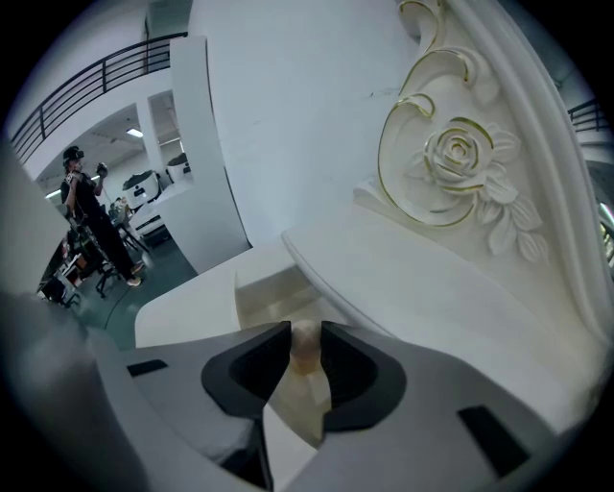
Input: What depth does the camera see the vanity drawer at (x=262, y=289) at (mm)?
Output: about 156 mm
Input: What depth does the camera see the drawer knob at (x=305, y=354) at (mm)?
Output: about 99 mm
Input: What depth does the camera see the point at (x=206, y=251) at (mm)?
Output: about 1160 mm
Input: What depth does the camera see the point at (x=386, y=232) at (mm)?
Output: about 153 mm
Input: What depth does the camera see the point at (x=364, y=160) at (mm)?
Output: about 197 mm
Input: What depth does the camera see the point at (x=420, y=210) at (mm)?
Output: about 133 mm
